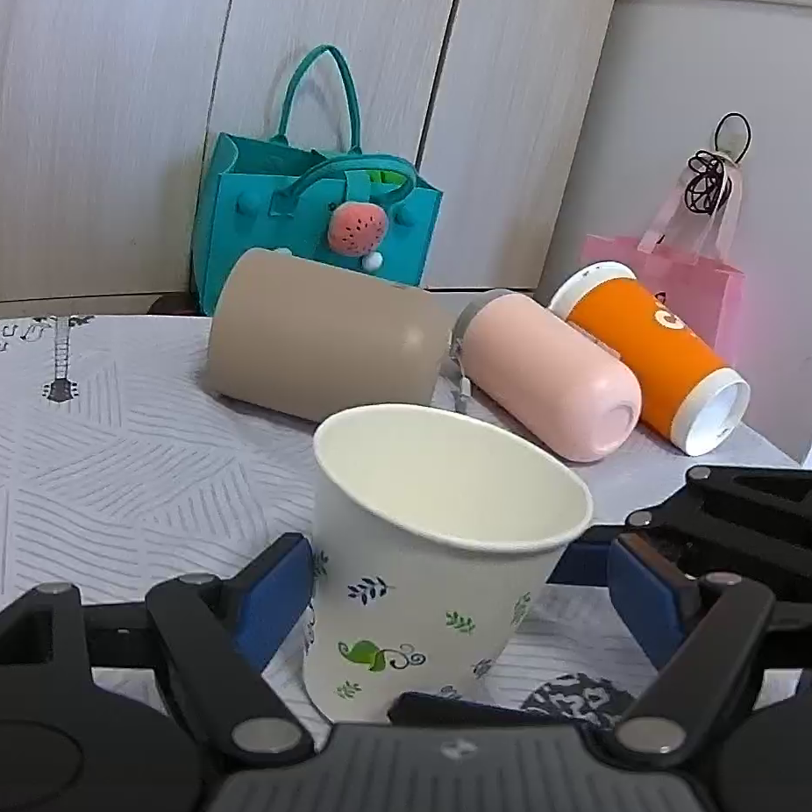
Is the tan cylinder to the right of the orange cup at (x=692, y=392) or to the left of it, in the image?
left

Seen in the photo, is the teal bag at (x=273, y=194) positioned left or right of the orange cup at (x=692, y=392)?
left

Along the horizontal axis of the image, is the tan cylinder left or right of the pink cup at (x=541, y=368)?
left

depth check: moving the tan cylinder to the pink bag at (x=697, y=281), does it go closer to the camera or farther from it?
farther

